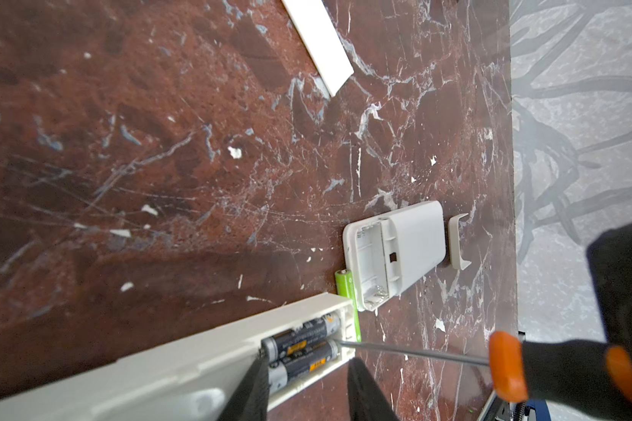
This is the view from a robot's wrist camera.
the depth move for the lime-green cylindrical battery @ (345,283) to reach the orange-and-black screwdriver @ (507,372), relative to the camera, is closer
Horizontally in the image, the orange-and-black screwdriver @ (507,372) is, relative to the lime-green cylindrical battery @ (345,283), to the right.
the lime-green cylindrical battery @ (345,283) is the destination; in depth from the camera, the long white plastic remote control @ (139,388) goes farther
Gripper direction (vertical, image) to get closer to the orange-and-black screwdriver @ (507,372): up.
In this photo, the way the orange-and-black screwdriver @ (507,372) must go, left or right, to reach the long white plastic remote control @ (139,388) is left.
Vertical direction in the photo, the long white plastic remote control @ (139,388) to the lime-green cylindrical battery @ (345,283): up.
